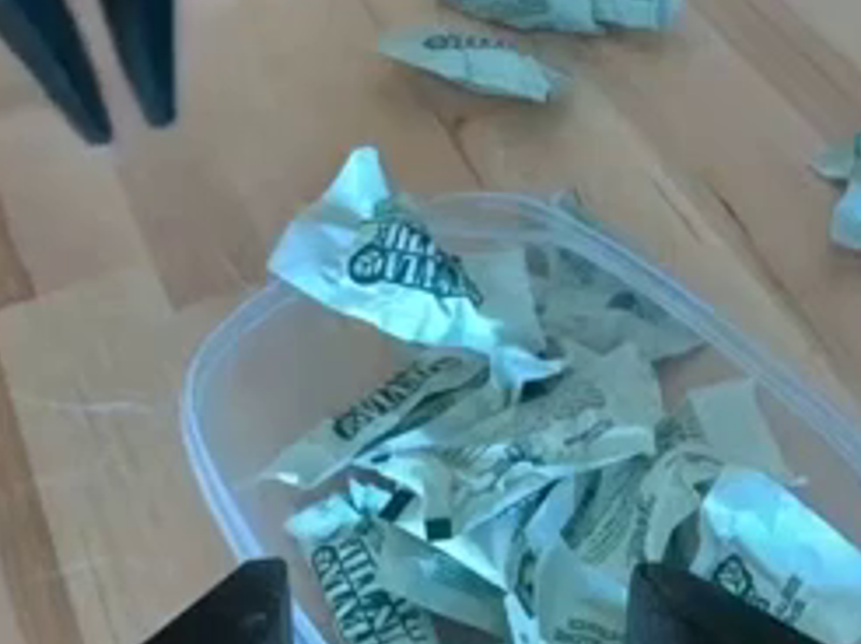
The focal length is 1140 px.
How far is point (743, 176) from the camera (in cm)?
29.7
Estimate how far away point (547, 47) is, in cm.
33.1
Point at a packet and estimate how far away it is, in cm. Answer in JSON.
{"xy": [362, 257], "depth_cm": 21.7}
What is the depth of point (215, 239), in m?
0.295
